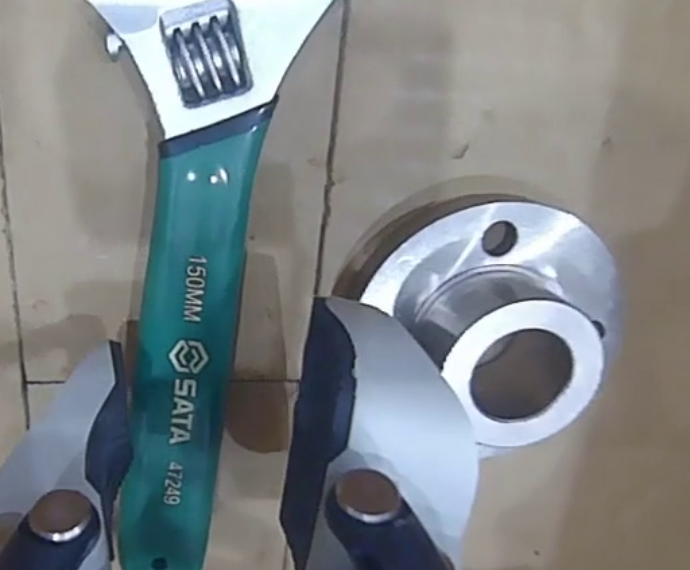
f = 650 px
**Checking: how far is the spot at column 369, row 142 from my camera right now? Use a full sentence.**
Looking through the camera, the spot at column 369, row 142 is about 12.5 centimetres away.

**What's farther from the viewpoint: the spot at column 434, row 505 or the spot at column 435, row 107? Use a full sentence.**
From the camera's viewpoint, the farther of the spot at column 434, row 505 and the spot at column 435, row 107 is the spot at column 435, row 107.

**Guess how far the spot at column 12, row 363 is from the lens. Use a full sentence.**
The spot at column 12, row 363 sits 12.3 centimetres from the camera.

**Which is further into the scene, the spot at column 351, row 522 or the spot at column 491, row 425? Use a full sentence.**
Between the spot at column 491, row 425 and the spot at column 351, row 522, the one that lies farther from the camera is the spot at column 491, row 425.

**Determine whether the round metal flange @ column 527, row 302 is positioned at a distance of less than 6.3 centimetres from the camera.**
no

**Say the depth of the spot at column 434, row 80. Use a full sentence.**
The distance between the lens and the spot at column 434, row 80 is 12.4 centimetres.

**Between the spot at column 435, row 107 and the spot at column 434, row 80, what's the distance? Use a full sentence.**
A string stretched from the spot at column 435, row 107 to the spot at column 434, row 80 would measure 0.5 centimetres.

